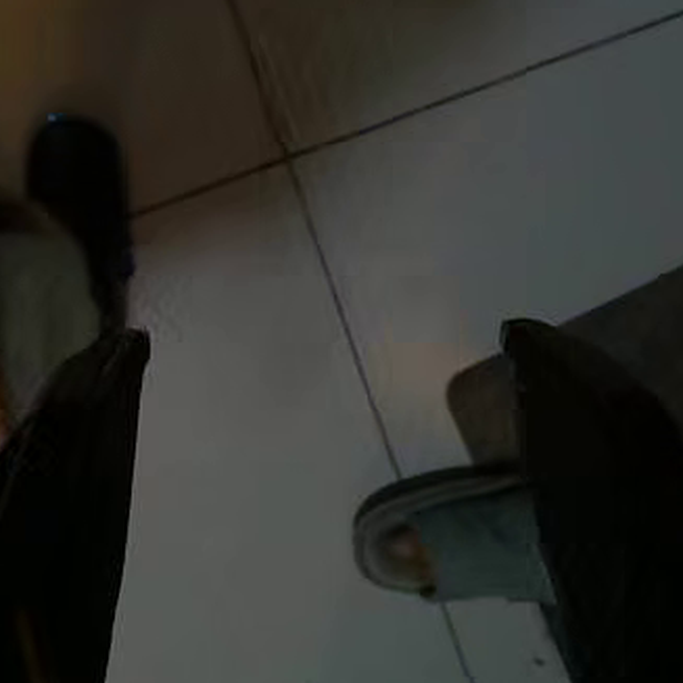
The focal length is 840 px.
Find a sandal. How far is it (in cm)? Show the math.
Pixel: (458, 535)
Opposite edges: (453, 468), (453, 602)
Apparent size = 602 - 468 = 134 px
Actual size ~ 10.7 cm
Depth = focal length * actual size / apparent size = 840 * 10.7 / 134 = 67.1 cm
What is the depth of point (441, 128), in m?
0.639
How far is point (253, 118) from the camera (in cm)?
62.1
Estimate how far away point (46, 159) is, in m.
0.599
